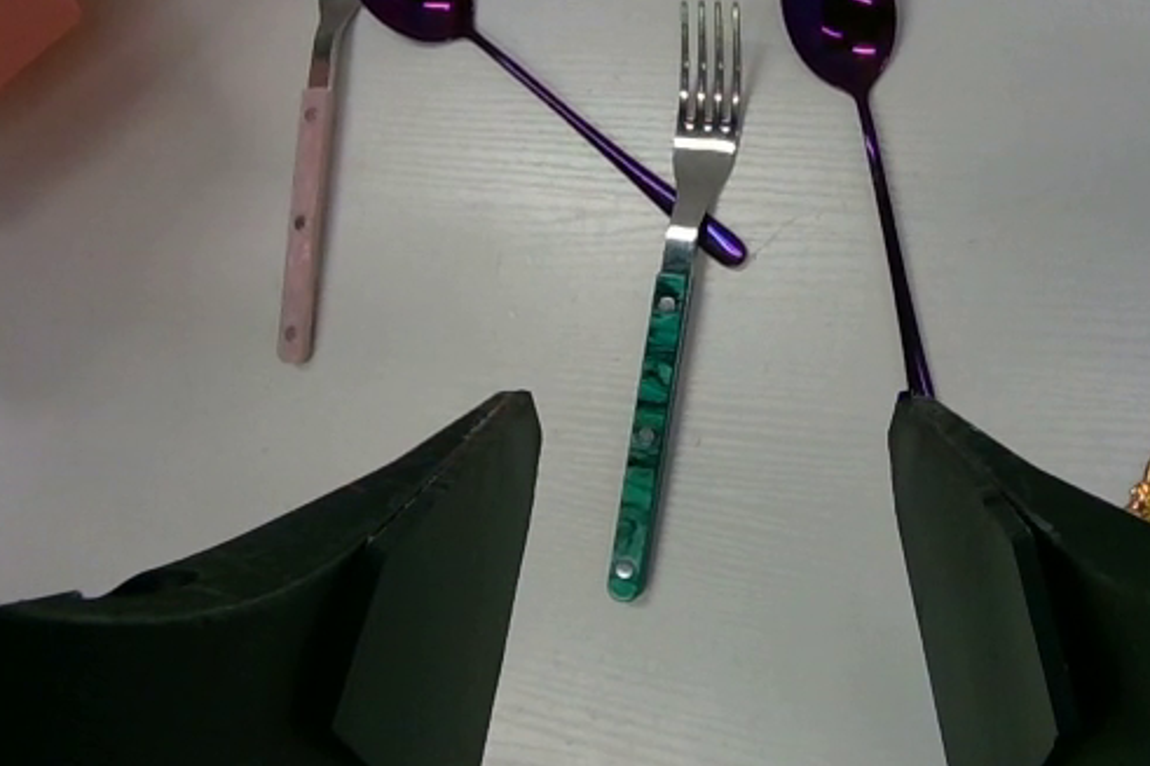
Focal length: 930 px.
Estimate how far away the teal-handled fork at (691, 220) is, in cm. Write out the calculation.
Real span: about 20.9 cm
Edge pixels: (645, 587), (719, 4)
Span in the image = sqrt((719 - 645)^2 + (587 - 4)^2) = 588 px
Distance from the camera = focal length * real span / span in the image = 930 * 20.9 / 588 = 33.1 cm
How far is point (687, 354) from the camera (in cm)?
33.1
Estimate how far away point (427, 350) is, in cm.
36.0
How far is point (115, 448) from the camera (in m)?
0.394
